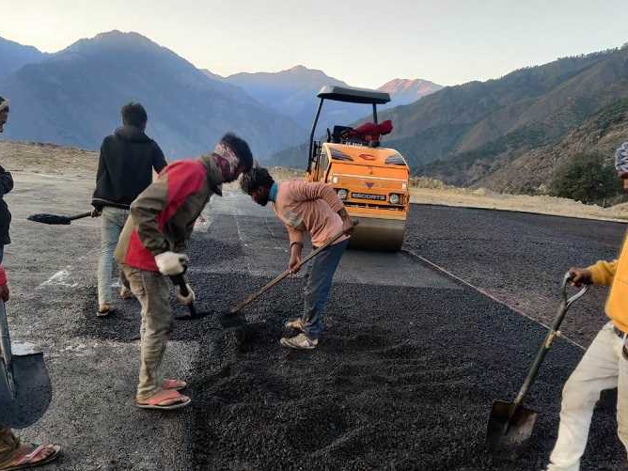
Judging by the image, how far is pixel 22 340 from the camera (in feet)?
12.8

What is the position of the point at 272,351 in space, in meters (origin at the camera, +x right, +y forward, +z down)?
(-0.35, 4.06, 0.98)

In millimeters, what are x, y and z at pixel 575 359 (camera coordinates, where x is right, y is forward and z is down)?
(2553, 4455, 1210)

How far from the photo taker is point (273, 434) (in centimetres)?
284

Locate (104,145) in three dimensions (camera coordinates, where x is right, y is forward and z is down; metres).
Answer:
(-1.88, 4.41, -0.81)

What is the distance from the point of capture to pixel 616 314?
7.25 feet

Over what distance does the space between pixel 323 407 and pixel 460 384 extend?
115 centimetres

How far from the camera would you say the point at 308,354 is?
402cm

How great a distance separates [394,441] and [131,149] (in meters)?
3.41

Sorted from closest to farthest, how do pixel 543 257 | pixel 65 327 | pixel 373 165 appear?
pixel 65 327
pixel 373 165
pixel 543 257

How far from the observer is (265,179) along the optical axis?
3.72 m

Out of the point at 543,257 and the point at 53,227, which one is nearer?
the point at 53,227

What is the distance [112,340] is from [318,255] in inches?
72.5

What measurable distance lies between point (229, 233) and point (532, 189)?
118 ft

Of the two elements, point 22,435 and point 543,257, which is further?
point 543,257

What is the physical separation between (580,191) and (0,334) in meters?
34.1

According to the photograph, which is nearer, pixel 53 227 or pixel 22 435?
pixel 22 435

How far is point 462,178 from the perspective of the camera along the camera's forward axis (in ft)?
241

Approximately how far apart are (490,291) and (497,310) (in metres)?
0.97

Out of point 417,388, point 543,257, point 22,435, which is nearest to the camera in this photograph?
point 22,435

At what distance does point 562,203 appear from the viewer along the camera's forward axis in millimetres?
23790

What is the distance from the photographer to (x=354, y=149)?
8.29 metres

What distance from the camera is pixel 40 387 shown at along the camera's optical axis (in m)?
2.55
